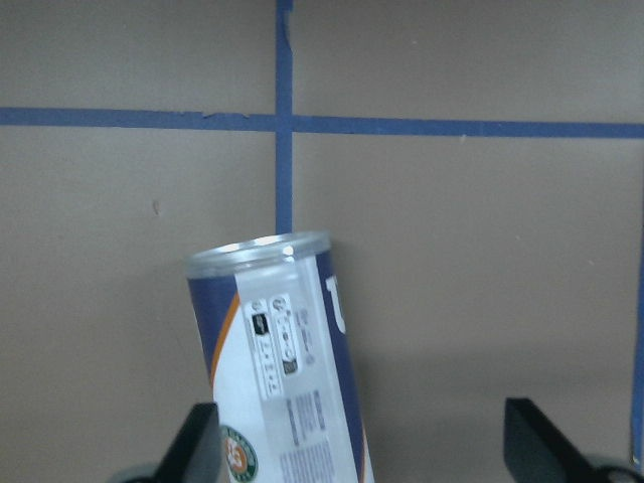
Q1. What's the camera depth reading for point column 47, row 258?
Options: 26 centimetres | 14 centimetres
A1. 26 centimetres

Q2. Could you tell me how far apart point column 47, row 258 and point column 120, row 116 really are?
Options: 9 centimetres | 13 centimetres
A2. 9 centimetres

Q3. Say the depth of point column 311, row 227.
Options: 28 centimetres | 14 centimetres
A3. 28 centimetres

Q4. Please estimate how far point column 63, row 223 lies from point column 452, row 307.
Options: 16 centimetres | 33 centimetres | 48 centimetres | 23 centimetres
A4. 23 centimetres

